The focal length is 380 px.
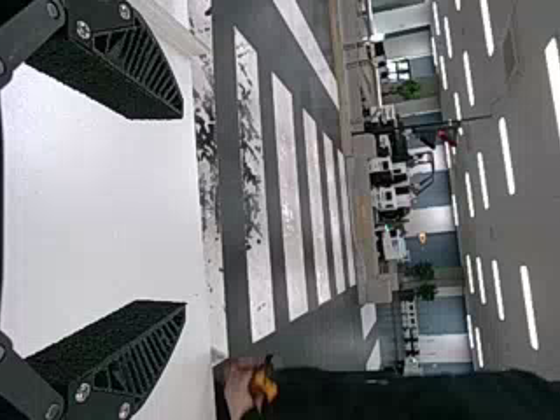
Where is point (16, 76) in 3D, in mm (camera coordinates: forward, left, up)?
(430, 276, 142)

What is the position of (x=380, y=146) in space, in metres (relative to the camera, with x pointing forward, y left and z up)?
(9.001, -2.444, 1.548)

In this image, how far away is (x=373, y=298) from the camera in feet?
21.394

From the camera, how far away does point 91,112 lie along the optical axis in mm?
518

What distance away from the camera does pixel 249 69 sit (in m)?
3.005

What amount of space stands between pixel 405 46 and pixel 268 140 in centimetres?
973.3

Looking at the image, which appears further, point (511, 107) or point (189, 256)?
point (511, 107)

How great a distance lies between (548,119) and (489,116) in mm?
2677

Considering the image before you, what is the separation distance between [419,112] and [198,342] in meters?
11.652

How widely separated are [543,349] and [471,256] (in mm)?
5419

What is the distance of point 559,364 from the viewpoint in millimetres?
4407

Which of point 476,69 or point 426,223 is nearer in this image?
point 476,69

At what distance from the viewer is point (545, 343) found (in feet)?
15.888

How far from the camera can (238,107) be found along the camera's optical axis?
276.2cm

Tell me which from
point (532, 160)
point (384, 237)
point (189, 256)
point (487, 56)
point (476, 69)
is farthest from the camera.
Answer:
point (384, 237)

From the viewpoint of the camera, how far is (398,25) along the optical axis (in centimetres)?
1102.0

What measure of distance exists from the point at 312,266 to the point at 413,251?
823.2 cm

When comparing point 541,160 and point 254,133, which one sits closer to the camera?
point 254,133

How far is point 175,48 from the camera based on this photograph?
0.713 meters

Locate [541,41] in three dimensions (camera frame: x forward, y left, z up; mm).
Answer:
(3918, -2918, 1893)

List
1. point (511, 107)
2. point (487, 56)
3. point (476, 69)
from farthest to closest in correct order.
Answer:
point (476, 69) > point (487, 56) > point (511, 107)

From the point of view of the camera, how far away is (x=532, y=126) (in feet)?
14.718

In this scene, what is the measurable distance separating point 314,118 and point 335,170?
3.828ft
